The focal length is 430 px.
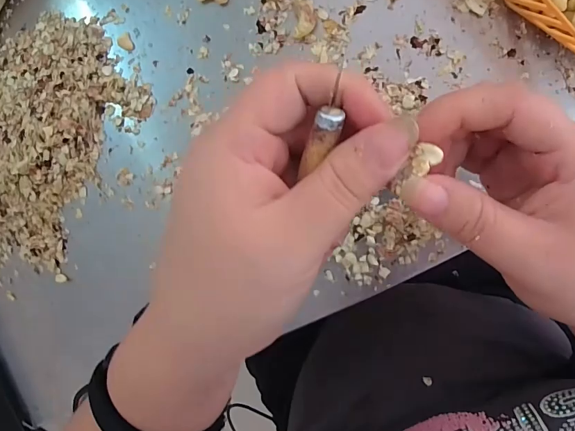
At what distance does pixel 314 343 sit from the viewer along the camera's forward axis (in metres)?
0.357

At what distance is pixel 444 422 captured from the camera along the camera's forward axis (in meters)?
0.217

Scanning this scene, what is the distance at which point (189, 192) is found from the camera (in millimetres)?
138

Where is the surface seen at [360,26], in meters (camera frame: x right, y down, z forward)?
(0.041, -0.118, 0.245)

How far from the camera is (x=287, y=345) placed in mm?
392

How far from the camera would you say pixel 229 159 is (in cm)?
13.5

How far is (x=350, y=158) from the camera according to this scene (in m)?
0.131

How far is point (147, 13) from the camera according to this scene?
10.86 inches

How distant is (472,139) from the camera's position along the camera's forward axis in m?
0.160

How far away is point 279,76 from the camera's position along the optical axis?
0.440ft

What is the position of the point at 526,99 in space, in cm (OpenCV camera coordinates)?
(7.7, -3.9, 12.0)
